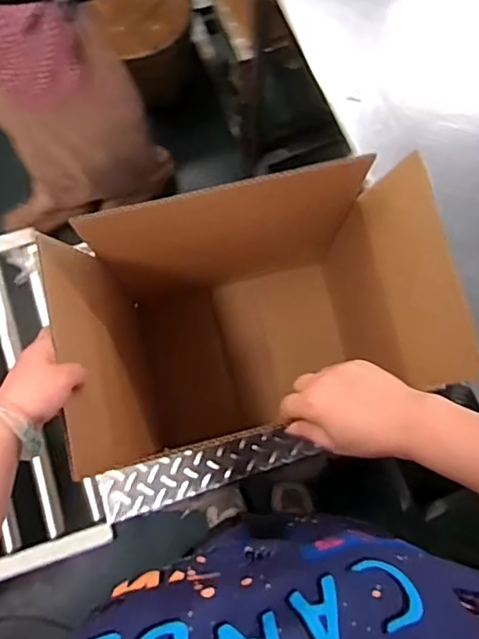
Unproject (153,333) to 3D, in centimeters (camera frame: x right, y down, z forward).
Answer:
(-15.5, 2.5, 106.8)

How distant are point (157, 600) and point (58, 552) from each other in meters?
0.759

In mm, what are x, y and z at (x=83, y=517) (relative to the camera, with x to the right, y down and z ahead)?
(-272, 344, 1042)

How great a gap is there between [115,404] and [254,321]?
17.75 inches

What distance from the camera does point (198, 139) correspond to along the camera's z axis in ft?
6.178

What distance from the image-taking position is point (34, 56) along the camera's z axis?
0.912 meters

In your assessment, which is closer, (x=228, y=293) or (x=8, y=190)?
(x=228, y=293)

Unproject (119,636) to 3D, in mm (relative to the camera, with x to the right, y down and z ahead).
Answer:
(-67, 178, 337)

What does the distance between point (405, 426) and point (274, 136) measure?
141.0cm

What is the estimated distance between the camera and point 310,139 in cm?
168.1

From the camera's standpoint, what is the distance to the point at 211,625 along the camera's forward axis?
0.338m

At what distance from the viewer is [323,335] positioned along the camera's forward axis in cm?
108.1

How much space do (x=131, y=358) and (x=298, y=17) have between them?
2.013 ft

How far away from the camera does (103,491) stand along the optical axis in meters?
1.033

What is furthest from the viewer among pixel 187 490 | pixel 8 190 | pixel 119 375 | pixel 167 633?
pixel 8 190

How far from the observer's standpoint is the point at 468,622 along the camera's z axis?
11.88 inches

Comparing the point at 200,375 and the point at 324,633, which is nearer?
the point at 324,633

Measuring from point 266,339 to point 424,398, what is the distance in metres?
0.613

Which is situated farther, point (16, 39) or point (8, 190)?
point (8, 190)

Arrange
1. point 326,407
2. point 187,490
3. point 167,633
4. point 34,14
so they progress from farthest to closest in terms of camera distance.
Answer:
point 187,490
point 34,14
point 326,407
point 167,633

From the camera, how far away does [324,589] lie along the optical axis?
1.075 ft

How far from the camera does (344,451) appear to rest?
523 mm

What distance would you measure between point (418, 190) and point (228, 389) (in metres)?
0.540
